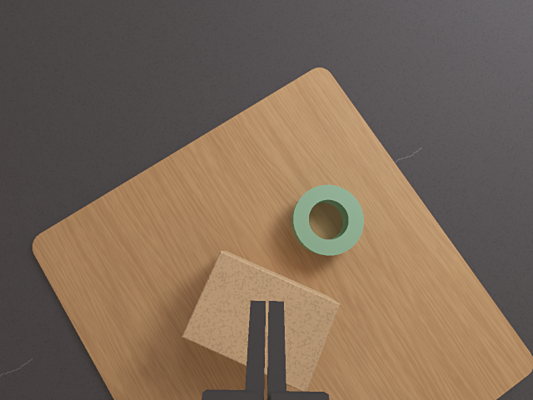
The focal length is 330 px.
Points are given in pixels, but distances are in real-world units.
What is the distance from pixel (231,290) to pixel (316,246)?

74 mm

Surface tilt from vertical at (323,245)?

90 deg

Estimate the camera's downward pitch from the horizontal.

82 deg

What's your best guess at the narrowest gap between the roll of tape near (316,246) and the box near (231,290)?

27 mm

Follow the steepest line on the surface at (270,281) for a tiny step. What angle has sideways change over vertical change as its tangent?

90 deg

